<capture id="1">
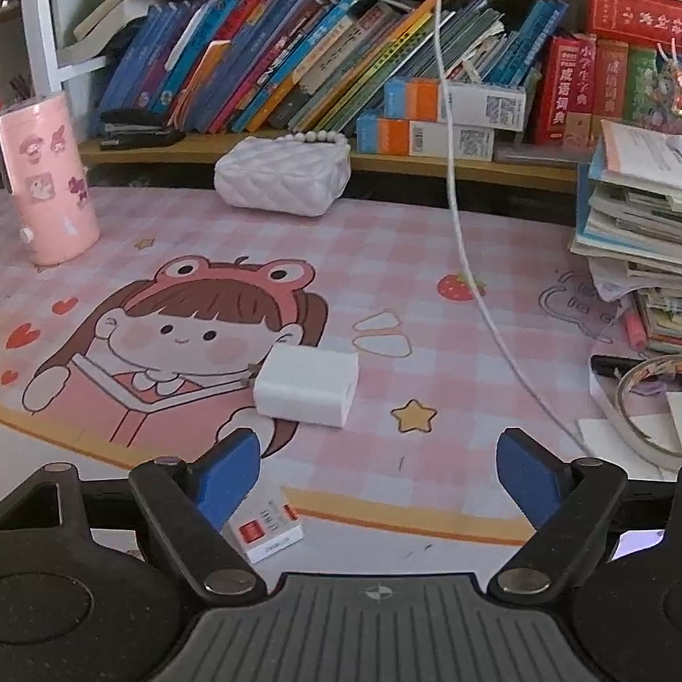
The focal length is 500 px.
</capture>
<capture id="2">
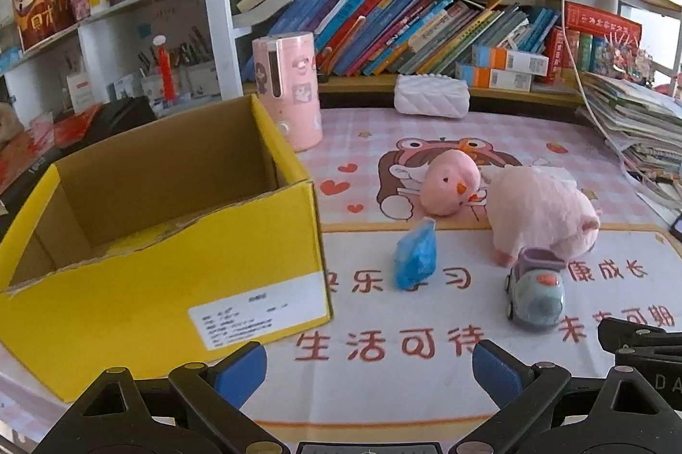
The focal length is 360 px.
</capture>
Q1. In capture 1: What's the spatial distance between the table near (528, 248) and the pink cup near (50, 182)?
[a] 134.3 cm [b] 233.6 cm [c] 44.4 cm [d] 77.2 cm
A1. c

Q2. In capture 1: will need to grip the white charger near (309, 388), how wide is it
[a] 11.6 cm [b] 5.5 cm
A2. b

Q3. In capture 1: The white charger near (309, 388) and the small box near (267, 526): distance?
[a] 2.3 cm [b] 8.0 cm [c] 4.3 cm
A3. b

